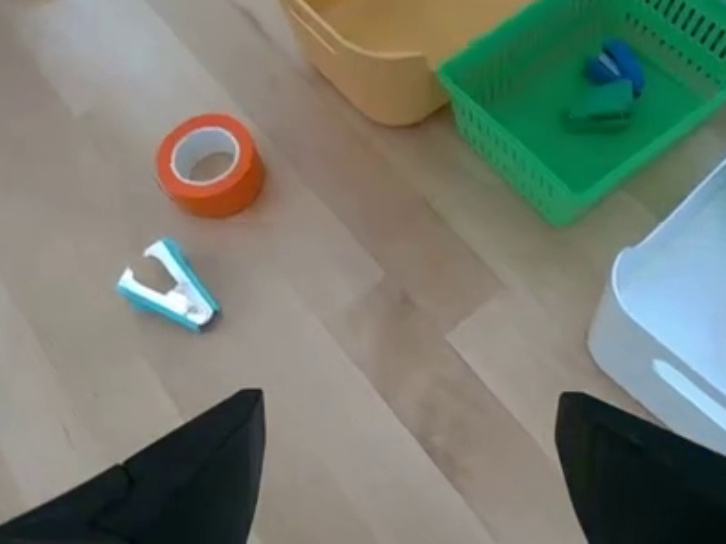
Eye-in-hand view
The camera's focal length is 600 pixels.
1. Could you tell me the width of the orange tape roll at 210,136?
61 mm
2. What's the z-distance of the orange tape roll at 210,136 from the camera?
374 mm
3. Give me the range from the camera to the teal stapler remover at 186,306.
340 mm
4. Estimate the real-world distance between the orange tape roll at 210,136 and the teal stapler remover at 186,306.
112 mm
